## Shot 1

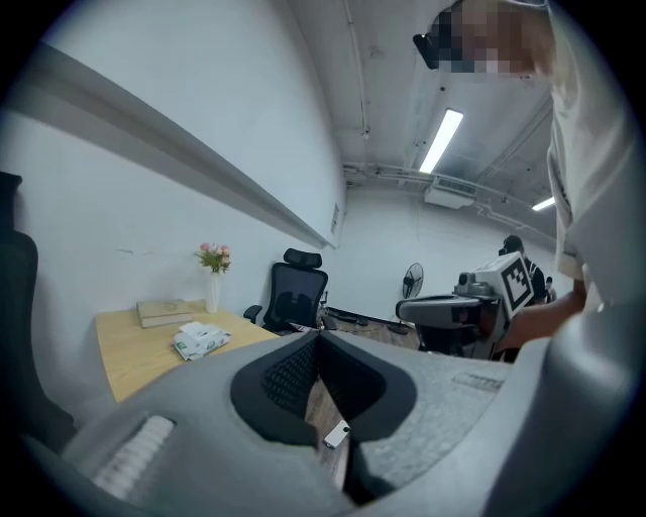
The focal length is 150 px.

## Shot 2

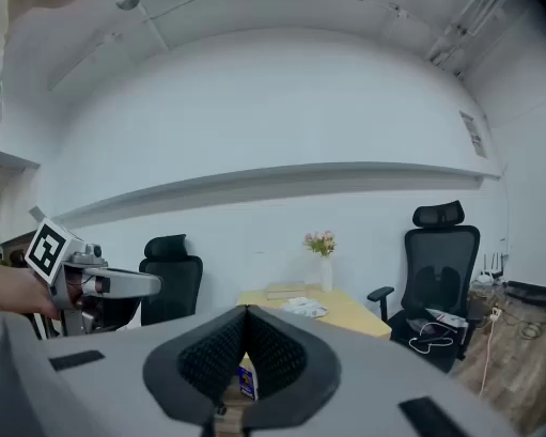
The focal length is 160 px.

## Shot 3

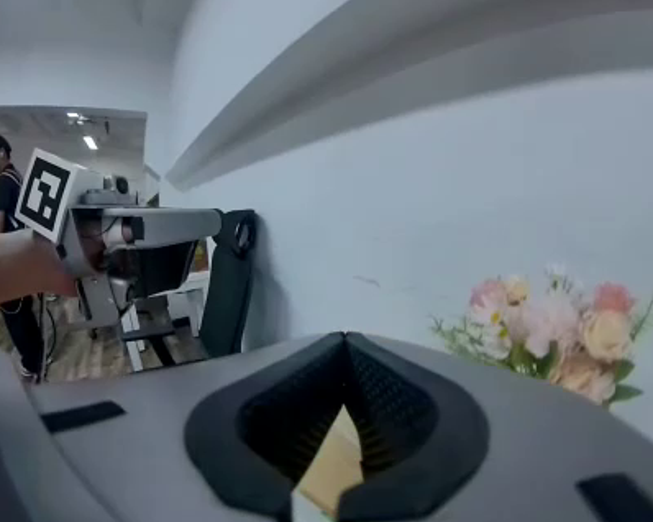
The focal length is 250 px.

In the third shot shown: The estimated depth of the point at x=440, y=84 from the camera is thirty-four centimetres.
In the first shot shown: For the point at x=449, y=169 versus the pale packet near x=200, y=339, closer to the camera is the pale packet near x=200, y=339.
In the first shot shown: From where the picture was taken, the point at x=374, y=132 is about one hundred ninety-five centimetres away.
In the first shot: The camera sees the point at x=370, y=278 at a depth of three hundred thirty-six centimetres.
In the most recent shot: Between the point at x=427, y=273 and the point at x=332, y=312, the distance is thirty-two centimetres.
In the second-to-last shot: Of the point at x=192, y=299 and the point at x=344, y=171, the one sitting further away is the point at x=344, y=171.
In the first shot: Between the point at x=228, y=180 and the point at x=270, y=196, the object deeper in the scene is the point at x=270, y=196.
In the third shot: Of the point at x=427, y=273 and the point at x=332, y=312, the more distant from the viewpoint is the point at x=332, y=312.
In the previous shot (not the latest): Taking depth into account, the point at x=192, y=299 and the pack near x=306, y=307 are sixty-five centimetres apart.
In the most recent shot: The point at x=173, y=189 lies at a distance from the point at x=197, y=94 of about one hundred fifty-four centimetres.
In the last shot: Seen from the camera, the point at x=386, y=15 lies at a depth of twenty-nine centimetres.
